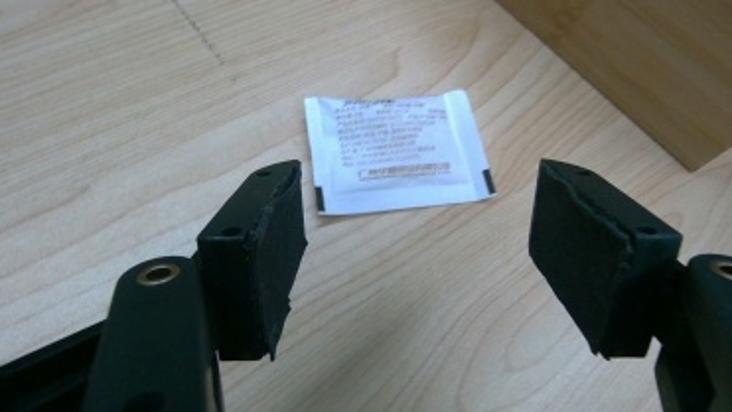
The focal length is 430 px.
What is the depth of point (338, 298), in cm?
13.9
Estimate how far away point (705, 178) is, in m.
0.19
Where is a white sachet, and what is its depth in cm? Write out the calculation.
Pixel: (397, 150)
Opposite edges: (313, 158), (479, 141)
Span in pixels = sqrt((479 - 313)**2 + (158 - 141)**2) = 167 px
True span ~ 6.7 cm
Distance = focal length * true span / span in pixels = 430 * 6.7 / 167 = 17.3 cm
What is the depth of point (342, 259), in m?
0.14
